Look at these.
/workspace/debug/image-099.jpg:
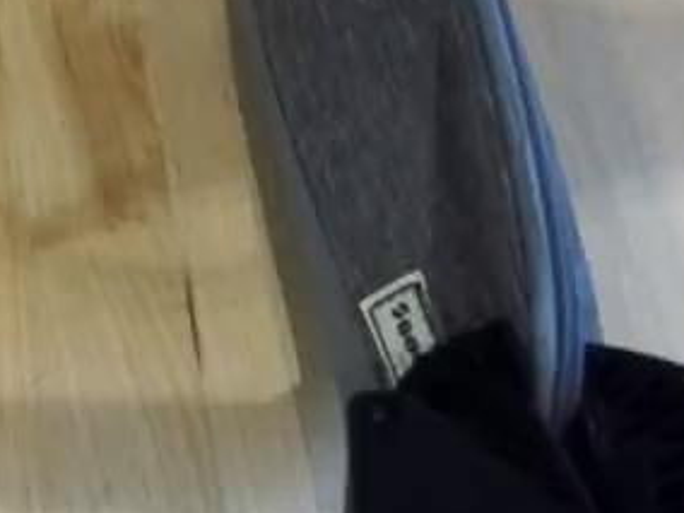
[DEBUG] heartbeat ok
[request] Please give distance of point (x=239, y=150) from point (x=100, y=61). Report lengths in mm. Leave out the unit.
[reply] 57
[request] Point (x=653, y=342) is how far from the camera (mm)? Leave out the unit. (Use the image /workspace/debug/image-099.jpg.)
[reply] 314
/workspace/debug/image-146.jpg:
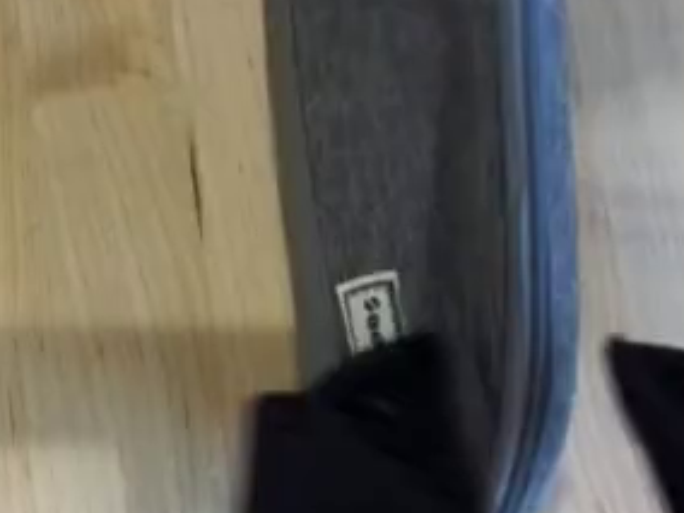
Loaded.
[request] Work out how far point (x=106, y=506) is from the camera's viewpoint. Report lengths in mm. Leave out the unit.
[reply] 250
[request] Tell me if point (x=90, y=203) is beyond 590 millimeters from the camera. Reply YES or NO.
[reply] NO
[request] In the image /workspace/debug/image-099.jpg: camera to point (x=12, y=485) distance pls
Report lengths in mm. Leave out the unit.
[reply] 262
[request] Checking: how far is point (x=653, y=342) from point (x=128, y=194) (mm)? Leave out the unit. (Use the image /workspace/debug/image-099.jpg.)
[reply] 191
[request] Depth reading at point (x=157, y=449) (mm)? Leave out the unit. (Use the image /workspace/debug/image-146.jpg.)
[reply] 257
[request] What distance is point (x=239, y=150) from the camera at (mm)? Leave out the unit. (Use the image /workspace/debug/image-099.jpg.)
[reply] 305
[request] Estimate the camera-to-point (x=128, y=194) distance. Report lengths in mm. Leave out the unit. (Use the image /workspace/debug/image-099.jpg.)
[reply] 294
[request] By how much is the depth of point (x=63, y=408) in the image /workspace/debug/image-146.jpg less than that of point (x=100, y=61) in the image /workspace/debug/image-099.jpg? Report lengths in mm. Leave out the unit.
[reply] 52
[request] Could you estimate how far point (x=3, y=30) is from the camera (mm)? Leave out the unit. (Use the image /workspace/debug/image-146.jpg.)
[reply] 273
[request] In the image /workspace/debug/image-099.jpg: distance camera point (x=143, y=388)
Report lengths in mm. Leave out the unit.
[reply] 277
